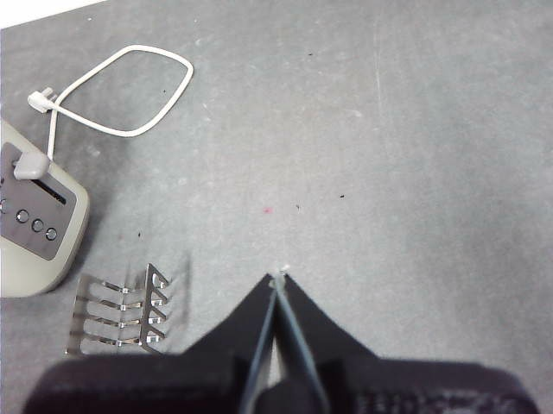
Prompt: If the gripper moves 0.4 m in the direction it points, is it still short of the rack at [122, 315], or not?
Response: No.

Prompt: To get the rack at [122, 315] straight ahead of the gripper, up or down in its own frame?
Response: Down.

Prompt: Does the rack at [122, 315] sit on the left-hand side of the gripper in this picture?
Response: Yes.

